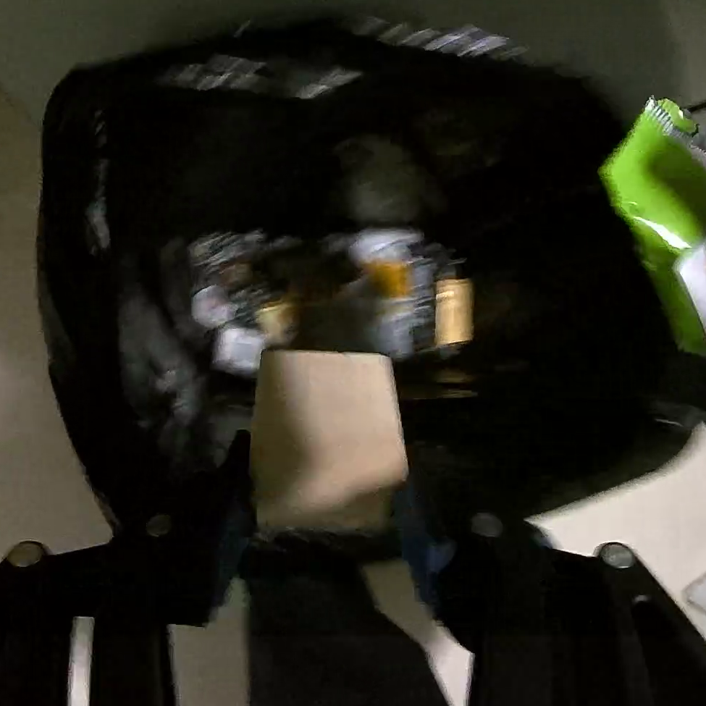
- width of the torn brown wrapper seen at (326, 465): 0.036 meters
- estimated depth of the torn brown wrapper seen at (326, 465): 0.098 meters
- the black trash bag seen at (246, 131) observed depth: 0.198 meters
